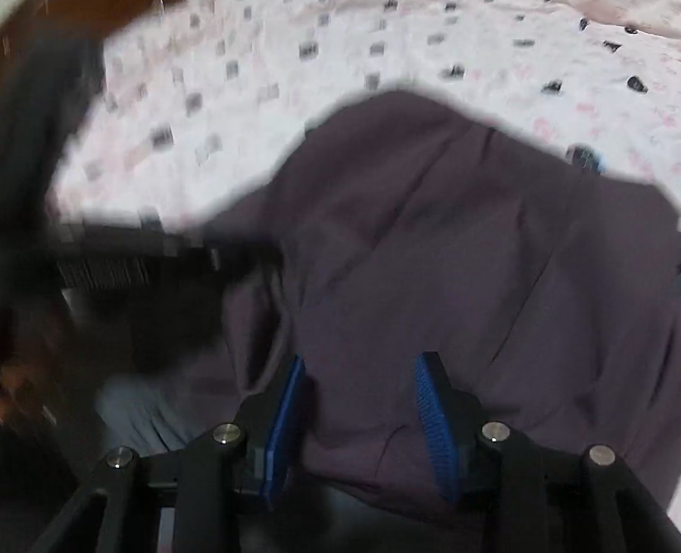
Compute the depth of the point at x=500, y=41 in camera coordinates. Roughly is fine.
=> 15 inches
Using depth, how far is the point at x=500, y=41 from the point at x=463, y=371? Roughly is fine.
=> 19 inches
The point at x=463, y=371 — depth? Roughly is fine.
=> 5 inches
